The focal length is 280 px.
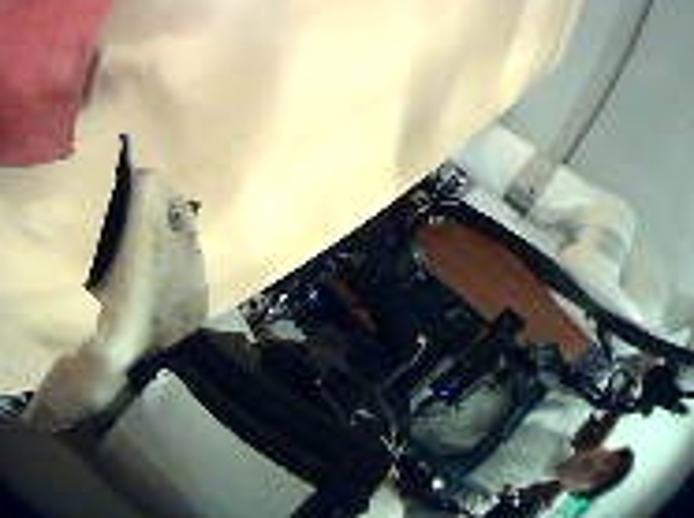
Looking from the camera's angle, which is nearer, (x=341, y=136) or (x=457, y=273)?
(x=341, y=136)

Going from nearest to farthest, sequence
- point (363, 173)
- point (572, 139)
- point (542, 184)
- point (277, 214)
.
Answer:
1. point (277, 214)
2. point (363, 173)
3. point (542, 184)
4. point (572, 139)

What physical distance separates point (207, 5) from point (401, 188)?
0.262 meters

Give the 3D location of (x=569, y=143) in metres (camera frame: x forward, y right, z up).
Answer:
(0.957, 0.964, 0.380)

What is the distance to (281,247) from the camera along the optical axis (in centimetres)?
23.8

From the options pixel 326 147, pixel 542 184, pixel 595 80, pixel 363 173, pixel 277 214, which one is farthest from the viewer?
pixel 595 80

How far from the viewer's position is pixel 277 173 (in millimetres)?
161

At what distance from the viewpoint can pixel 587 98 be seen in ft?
2.430

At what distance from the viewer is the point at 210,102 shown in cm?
9.8

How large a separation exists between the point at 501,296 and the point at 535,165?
136.3cm

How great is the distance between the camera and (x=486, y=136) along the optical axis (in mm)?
364

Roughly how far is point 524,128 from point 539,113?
0.118 m

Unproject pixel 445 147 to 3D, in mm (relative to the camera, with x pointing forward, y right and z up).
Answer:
(296, 114, 119)

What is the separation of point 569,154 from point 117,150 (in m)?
1.446

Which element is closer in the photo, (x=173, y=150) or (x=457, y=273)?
(x=173, y=150)

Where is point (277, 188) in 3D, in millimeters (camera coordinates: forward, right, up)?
(172, -43, 41)

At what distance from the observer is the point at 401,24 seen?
0.115 m

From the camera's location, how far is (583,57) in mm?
624

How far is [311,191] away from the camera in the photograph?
0.648ft

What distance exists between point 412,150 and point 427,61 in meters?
0.098

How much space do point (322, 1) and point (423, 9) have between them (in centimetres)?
7.5

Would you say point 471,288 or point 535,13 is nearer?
point 535,13

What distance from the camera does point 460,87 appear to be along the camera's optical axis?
21.5 centimetres
